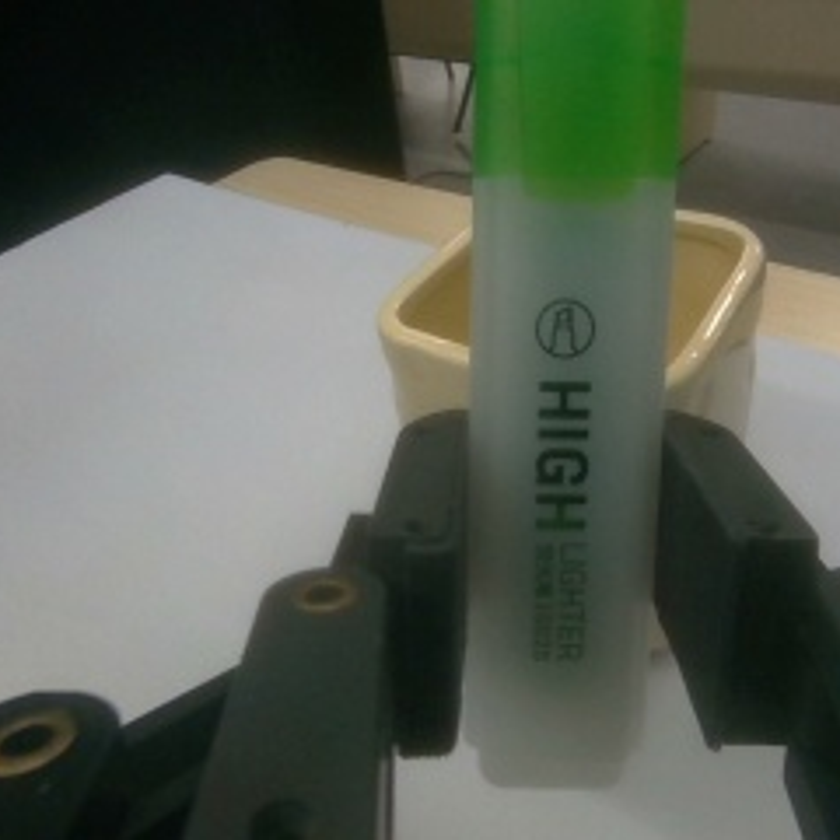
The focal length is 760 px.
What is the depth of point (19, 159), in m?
0.83
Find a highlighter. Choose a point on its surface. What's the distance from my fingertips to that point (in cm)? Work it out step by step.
Where the fingertips would meet: at (552, 464), depth ≈ 11.2 cm
Highlighter: at (579, 57), depth ≈ 7.8 cm
Forward = object depth − fingertip depth = 7.8 − 11.2 = -3.4 cm
Right of the fingertips ≈ 0.0 cm
Down from the fingertips ≈ -4.4 cm
Straight-line distance = √(forward² + right² + down²) = √((-3.4)² + 0.0² + (-4.4)²) = 5.6 cm
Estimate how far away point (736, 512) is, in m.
0.08
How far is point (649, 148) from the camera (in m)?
0.08
